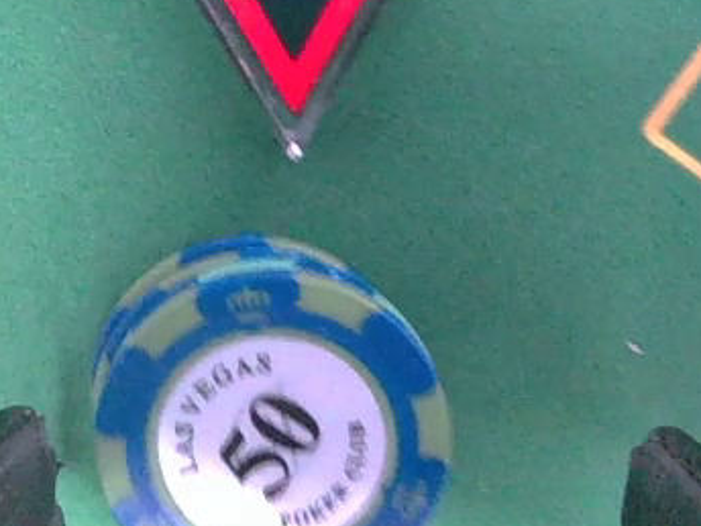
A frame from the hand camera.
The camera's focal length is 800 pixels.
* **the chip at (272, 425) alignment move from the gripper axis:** left 0.3in and up 0.4in
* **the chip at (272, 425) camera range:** 3.5in
